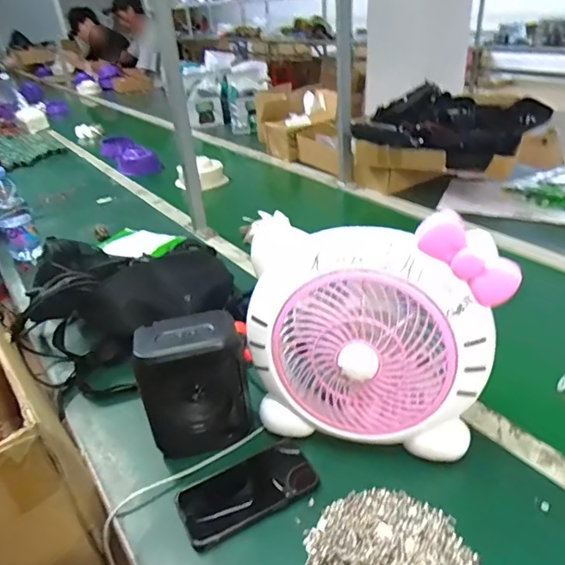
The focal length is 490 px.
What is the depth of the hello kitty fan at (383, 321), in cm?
51.5
